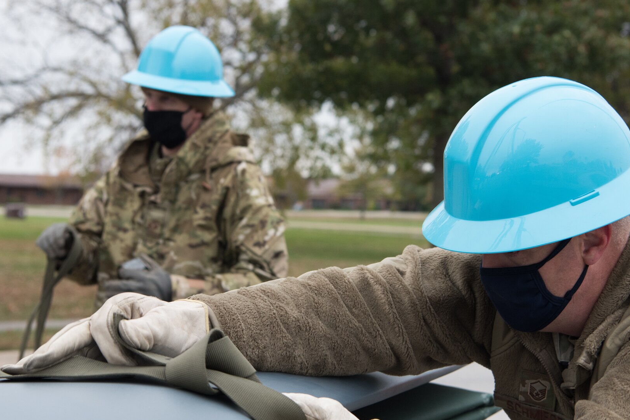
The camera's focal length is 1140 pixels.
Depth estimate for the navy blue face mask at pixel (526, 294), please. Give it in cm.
It's 143.5 cm away.

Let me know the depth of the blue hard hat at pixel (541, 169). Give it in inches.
Around 54.0 in.

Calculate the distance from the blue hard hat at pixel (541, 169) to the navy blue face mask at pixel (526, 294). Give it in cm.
I get 16.4 cm.

